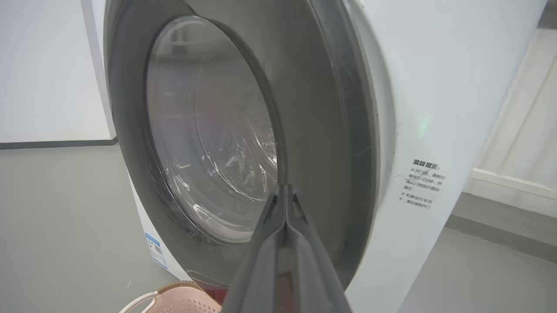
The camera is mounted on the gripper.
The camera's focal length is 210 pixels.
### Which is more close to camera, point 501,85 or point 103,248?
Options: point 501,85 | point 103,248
point 501,85

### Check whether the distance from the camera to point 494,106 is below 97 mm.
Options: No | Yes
No

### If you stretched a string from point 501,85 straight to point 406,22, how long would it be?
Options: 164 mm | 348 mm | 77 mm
77 mm

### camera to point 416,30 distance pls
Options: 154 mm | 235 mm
154 mm

